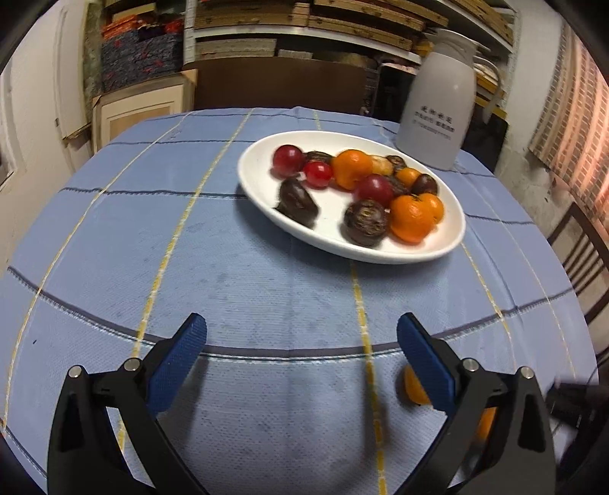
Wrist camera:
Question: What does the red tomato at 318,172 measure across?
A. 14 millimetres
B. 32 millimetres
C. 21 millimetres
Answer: B. 32 millimetres

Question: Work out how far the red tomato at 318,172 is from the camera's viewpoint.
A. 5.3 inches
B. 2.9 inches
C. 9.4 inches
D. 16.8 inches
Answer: C. 9.4 inches

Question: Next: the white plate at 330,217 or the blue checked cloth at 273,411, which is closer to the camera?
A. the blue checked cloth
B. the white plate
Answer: A. the blue checked cloth

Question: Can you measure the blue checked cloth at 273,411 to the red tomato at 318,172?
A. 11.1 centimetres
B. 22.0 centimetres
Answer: B. 22.0 centimetres

